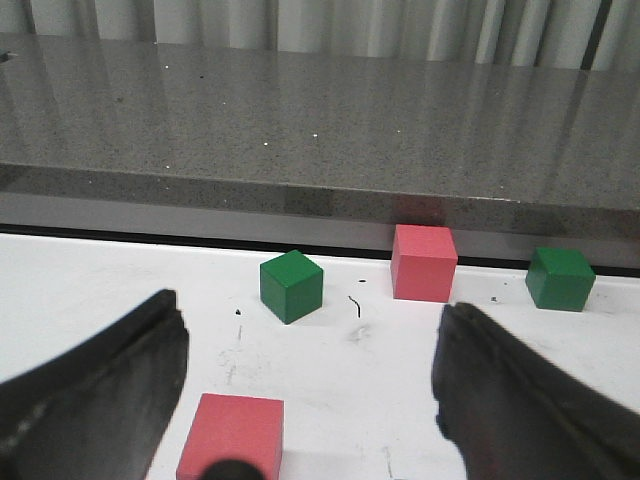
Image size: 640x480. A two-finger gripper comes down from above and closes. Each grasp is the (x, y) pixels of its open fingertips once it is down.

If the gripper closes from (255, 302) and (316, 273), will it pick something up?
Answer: Yes

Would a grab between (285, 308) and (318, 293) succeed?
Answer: No

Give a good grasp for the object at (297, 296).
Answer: [[267, 314], [334, 287]]

